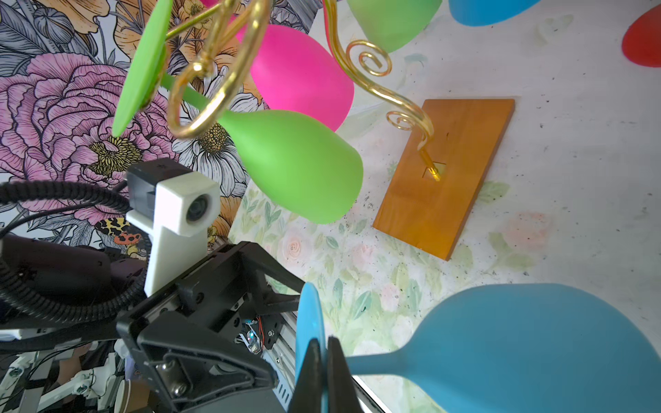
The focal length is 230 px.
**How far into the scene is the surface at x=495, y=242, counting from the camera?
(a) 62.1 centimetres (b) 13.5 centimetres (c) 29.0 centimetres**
c

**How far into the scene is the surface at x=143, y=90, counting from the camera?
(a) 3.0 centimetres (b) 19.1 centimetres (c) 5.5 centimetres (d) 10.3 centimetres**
d

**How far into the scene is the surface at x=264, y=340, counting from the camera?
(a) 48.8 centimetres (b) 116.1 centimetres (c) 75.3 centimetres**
a

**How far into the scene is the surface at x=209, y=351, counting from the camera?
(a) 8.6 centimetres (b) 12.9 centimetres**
b

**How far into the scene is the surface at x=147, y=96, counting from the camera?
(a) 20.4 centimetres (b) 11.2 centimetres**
b

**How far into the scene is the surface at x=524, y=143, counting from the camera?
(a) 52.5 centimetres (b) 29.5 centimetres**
b

